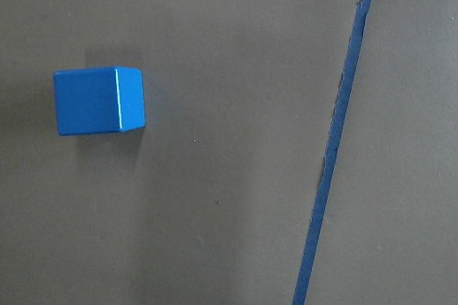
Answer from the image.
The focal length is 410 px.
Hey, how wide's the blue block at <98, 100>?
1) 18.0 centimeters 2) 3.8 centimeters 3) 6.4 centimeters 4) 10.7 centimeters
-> 3
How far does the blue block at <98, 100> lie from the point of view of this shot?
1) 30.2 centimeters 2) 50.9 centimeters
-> 1
